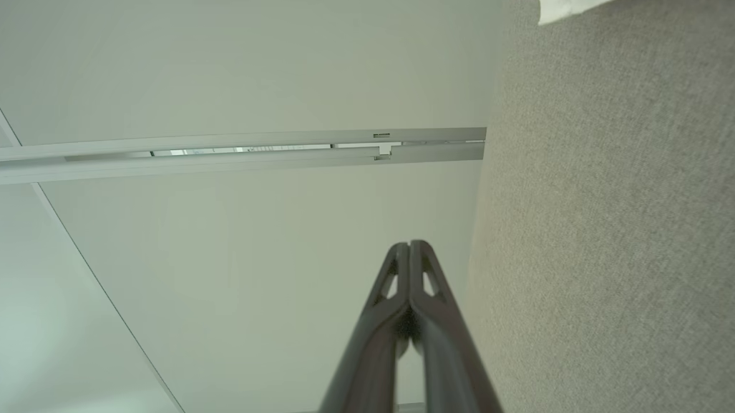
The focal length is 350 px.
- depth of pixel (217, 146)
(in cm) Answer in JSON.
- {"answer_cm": 72.3}
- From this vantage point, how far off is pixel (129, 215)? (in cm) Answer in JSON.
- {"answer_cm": 79.1}
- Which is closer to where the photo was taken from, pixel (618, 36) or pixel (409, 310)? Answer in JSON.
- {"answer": "pixel (409, 310)"}
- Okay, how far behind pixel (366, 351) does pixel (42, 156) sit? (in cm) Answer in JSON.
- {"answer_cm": 65.2}
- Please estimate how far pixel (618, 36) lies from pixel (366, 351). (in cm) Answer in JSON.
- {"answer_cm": 20.0}
